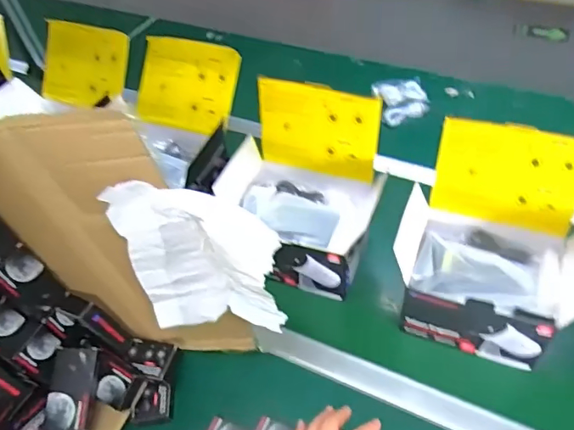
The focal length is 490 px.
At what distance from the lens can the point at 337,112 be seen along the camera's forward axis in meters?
0.742

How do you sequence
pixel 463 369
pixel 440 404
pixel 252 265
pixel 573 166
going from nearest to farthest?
1. pixel 252 265
2. pixel 573 166
3. pixel 440 404
4. pixel 463 369

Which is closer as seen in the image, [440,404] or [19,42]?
[440,404]

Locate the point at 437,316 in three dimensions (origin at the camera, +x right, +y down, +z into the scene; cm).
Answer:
(22.7, 15.3, 72.2)

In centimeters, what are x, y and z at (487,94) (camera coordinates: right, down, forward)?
(45.9, -27.5, 109.4)

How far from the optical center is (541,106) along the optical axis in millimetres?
1032

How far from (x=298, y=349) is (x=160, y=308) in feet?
0.834

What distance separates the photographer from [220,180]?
0.761 meters

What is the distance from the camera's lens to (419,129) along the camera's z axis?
3.493 feet

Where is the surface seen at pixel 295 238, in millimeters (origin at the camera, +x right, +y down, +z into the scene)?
(14, 39, 791)

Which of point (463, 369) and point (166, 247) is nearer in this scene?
point (166, 247)

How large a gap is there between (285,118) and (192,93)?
22.9cm

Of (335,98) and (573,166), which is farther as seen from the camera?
(335,98)

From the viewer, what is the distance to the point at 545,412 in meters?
0.844

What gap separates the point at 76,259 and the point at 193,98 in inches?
15.71

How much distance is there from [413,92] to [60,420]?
922 mm

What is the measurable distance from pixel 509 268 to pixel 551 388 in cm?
31.0

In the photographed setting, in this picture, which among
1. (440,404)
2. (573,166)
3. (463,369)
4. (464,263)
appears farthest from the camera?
(463,369)

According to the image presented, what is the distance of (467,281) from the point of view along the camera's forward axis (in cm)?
69.5

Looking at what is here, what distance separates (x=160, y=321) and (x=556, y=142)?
0.567 metres

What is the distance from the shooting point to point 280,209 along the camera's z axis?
31.85 inches

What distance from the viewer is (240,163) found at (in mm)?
787

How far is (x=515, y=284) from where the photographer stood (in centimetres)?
68.1
